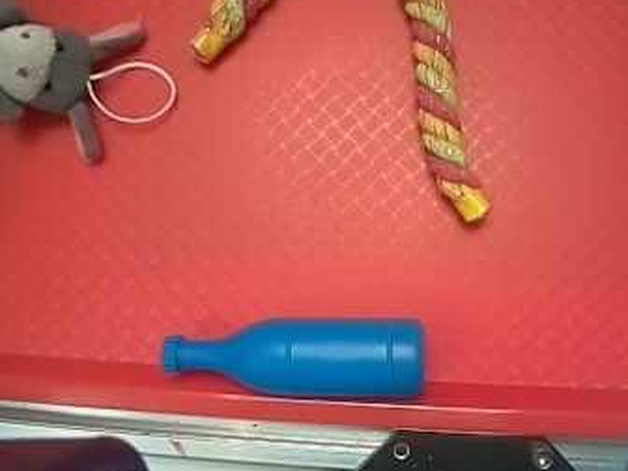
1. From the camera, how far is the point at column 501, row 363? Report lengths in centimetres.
I'd say 26.6cm.
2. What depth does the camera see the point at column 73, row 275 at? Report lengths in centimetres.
The point at column 73, row 275 sits about 29.8cm away.
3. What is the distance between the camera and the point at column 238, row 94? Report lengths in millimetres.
It's roughly 295mm from the lens.
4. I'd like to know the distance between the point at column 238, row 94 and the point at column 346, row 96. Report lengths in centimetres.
The distance is about 5.1cm.
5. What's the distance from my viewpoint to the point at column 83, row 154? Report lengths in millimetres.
Depth: 296mm.
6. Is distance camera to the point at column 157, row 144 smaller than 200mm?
no
